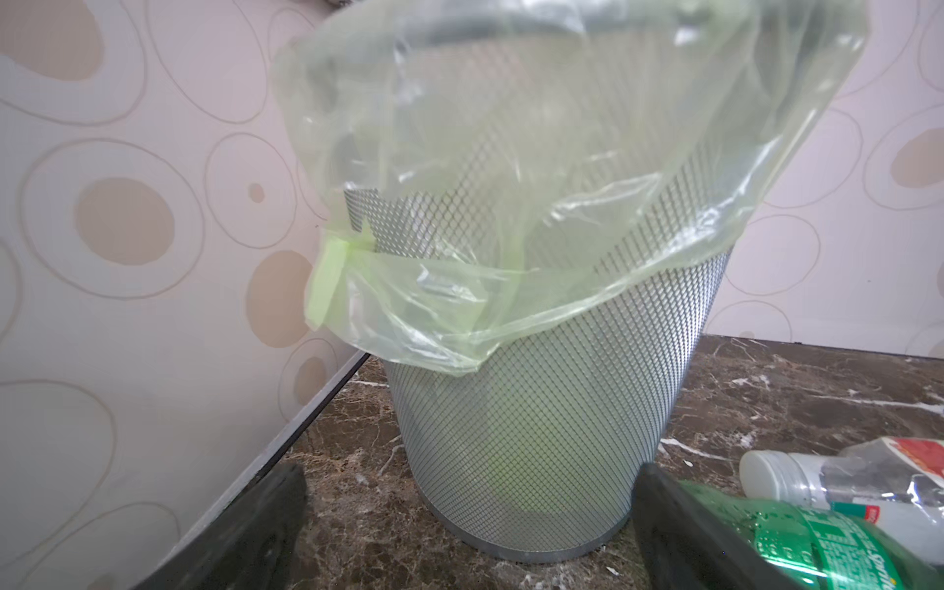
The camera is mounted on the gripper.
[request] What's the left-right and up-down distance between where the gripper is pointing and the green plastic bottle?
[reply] The lateral and vertical move bringing the gripper in line with the green plastic bottle is 18.9 centimeters right and 10.1 centimeters down.
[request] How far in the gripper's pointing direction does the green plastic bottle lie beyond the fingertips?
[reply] Moving straight along its axis, the tool tip reaches the level of the green plastic bottle after 3.4 centimeters.
